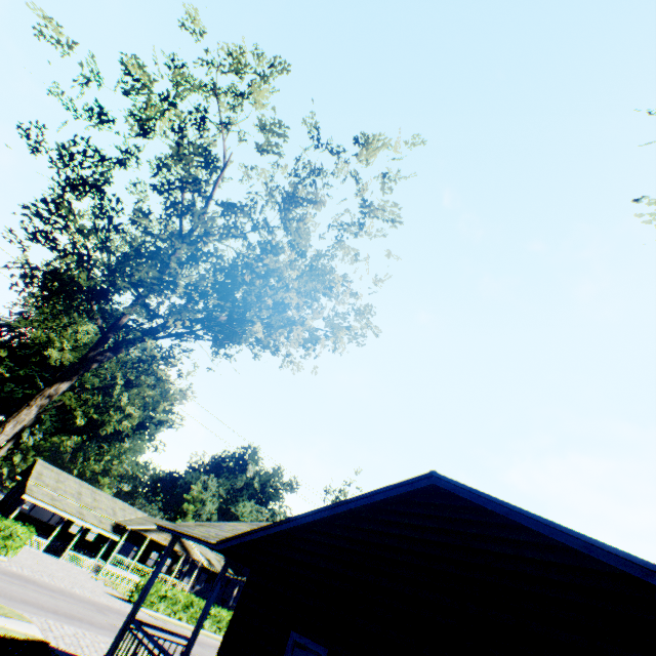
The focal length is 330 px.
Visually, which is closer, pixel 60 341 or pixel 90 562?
pixel 60 341

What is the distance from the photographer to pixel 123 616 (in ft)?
70.5

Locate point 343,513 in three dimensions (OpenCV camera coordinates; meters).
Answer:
(0.36, 4.19, 7.43)

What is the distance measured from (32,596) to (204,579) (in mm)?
37395

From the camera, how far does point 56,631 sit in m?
13.7

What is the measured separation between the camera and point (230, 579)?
162 feet

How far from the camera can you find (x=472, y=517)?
6.14 meters

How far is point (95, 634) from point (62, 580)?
451 inches

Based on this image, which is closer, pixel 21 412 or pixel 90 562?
pixel 21 412

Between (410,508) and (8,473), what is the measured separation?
4129 inches

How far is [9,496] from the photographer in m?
37.7

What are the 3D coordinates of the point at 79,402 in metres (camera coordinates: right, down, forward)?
(-22.91, 6.85, 30.23)

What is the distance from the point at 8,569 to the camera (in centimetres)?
1992

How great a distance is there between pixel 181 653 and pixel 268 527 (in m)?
7.31

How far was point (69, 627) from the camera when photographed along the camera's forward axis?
14852 mm

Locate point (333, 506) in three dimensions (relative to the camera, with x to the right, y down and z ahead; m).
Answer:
(0.13, 4.12, 7.56)

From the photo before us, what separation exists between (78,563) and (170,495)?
40740 millimetres

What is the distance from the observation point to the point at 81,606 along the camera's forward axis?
19344 mm

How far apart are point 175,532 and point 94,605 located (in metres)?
17.8

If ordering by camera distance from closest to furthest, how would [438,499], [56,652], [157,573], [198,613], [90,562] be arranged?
[438,499] → [157,573] → [56,652] → [198,613] → [90,562]

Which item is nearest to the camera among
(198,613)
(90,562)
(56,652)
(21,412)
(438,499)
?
(438,499)

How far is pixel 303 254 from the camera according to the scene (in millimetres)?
13109
